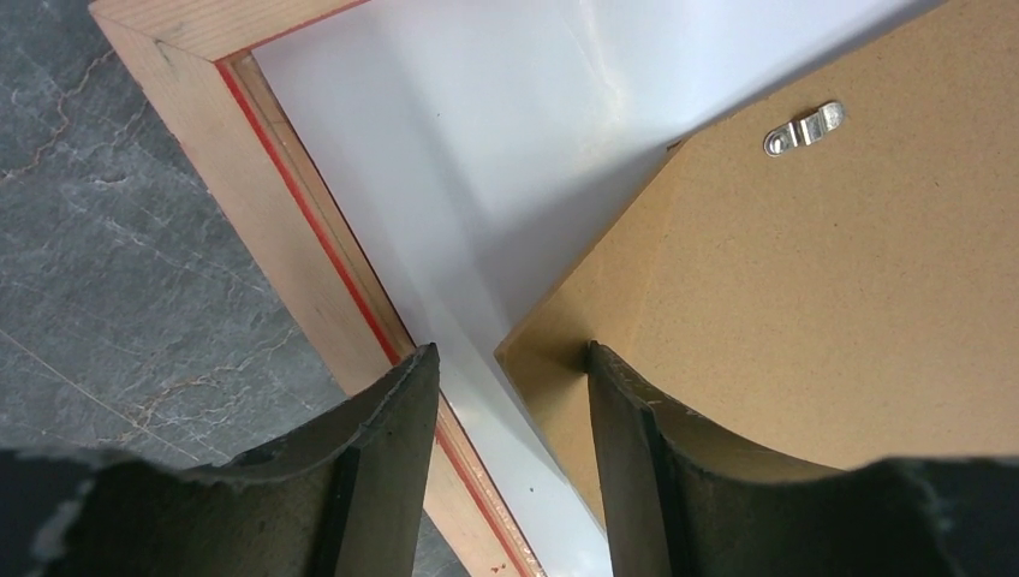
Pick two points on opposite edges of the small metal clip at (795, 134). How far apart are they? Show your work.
Physical size ≈ 2.4 cm
Edge pixels: (765, 150), (843, 111)
Size in pixels = sqrt((843 - 765)^2 + (150 - 111)^2) = 87 px
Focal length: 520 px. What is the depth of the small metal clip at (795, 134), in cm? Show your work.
Depth = focal length * physical size / size in pixels = 520 * 2.4 / 87 = 14.3 cm
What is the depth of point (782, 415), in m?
0.194
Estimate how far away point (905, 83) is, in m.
0.145
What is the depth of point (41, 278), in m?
0.131
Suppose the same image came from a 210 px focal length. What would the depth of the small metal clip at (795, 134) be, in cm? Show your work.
Depth = focal length * physical size / size in pixels = 210 * 2.4 / 87 = 5.8 cm
